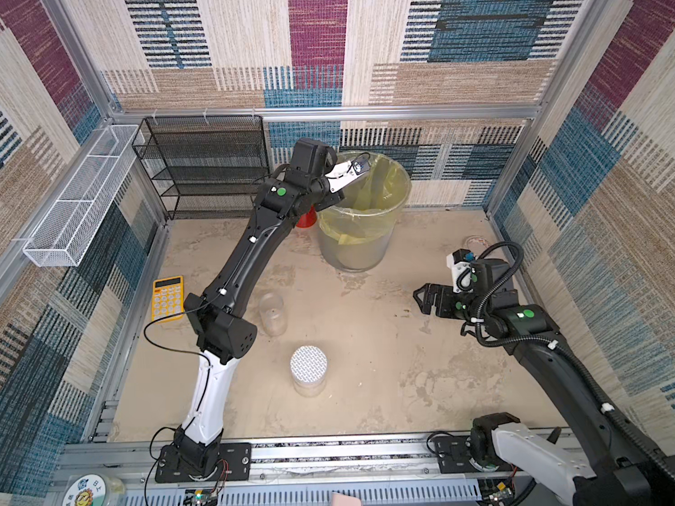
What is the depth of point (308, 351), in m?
0.785
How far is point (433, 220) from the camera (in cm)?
120.8
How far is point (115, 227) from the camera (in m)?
0.988
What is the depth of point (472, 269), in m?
0.637
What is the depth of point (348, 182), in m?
0.720
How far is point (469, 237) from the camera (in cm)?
112.4
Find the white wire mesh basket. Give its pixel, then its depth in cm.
(116, 148), 93.4 cm
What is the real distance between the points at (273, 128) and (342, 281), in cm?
50.1
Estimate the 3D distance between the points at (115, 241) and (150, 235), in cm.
21.7
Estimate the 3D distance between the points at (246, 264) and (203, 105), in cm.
61.4
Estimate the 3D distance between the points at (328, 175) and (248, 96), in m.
0.391
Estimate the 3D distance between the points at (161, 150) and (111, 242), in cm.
30.7
